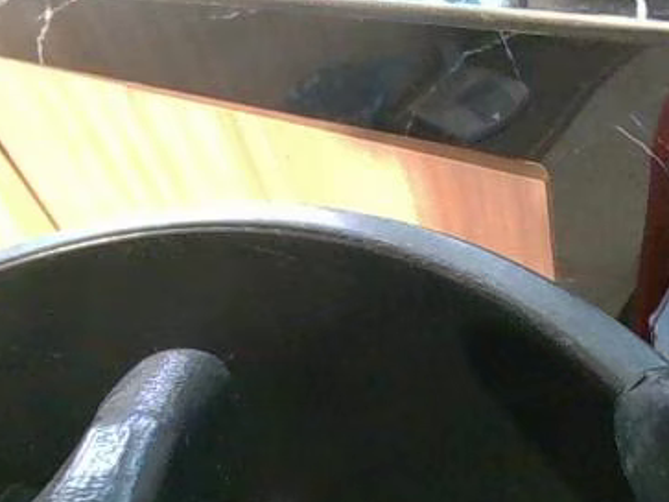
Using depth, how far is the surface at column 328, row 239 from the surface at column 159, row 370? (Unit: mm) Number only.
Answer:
84
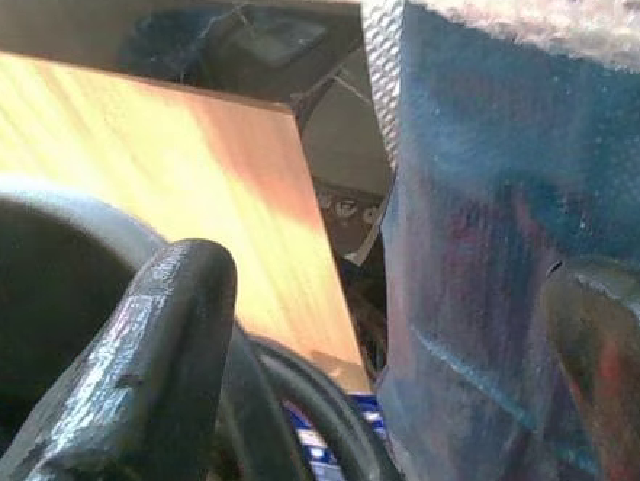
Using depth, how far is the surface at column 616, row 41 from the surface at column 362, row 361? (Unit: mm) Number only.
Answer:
650
